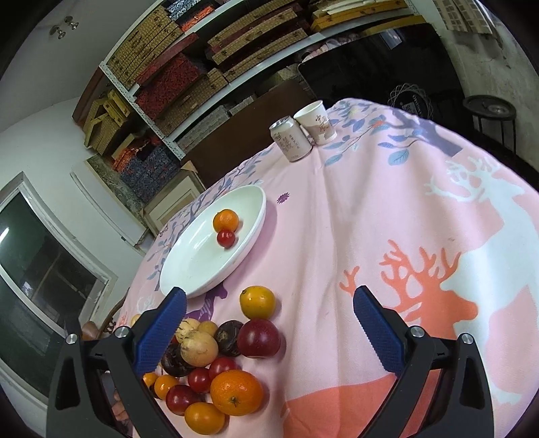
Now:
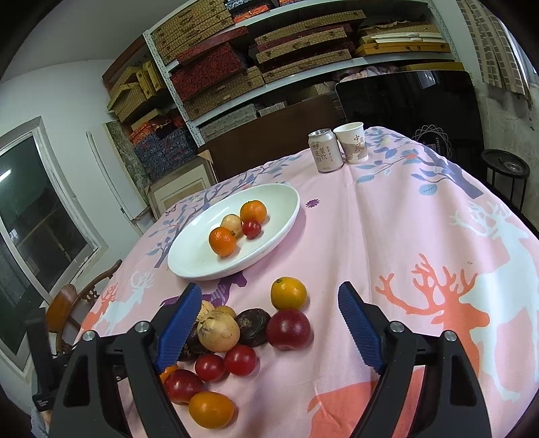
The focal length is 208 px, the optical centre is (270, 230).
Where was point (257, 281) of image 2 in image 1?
[236, 291]
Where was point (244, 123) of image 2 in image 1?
[218, 126]
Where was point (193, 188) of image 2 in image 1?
[185, 201]
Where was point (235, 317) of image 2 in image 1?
[214, 331]
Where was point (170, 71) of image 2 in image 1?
[134, 95]
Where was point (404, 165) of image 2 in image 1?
[371, 136]
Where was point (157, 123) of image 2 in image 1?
[135, 146]
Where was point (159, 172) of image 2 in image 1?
[150, 193]
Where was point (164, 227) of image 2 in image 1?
[159, 249]
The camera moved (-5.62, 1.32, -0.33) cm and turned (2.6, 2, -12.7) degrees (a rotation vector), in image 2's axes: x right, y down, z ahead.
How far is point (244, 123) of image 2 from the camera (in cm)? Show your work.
Same point in image 1: (218, 126)
Lens distortion: too large to triangulate
Depth ≈ 116.7 cm
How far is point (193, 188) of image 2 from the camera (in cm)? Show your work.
Same point in image 1: (185, 201)
Lens distortion: too large to triangulate
Depth ≈ 132.8 cm
